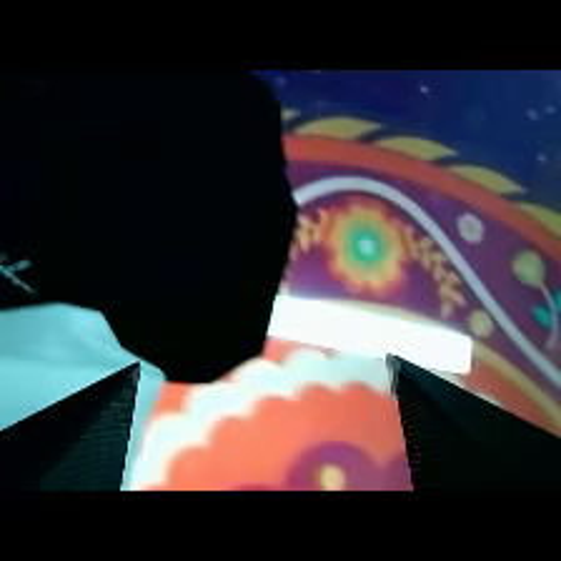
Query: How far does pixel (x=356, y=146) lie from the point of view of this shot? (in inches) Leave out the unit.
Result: 16.3
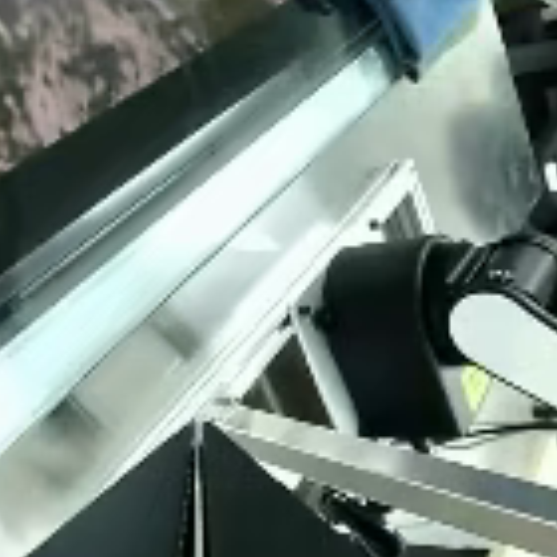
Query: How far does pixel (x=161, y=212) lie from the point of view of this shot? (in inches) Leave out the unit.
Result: 21.8
